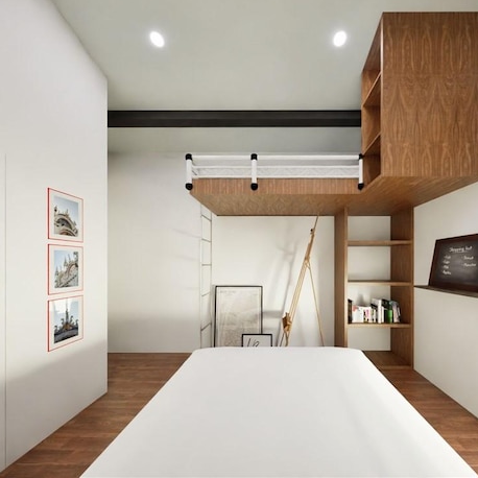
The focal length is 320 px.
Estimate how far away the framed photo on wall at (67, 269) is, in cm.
237.1
